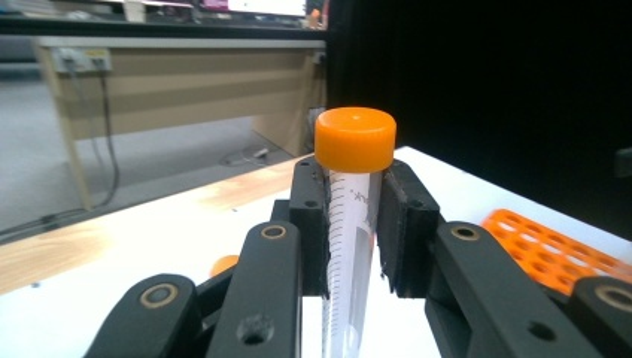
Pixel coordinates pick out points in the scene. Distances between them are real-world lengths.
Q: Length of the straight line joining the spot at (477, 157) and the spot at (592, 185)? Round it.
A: 0.33 m
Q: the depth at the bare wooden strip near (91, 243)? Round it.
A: 0.36 m
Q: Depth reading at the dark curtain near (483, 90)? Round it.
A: 1.10 m
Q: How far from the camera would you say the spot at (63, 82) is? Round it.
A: 1.16 m
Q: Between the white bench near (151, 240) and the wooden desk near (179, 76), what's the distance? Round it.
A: 1.26 m
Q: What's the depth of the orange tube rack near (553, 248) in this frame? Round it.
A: 0.34 m
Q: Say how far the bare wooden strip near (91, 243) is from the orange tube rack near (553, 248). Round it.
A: 0.50 m
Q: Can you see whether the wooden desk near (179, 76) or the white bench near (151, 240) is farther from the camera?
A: the wooden desk
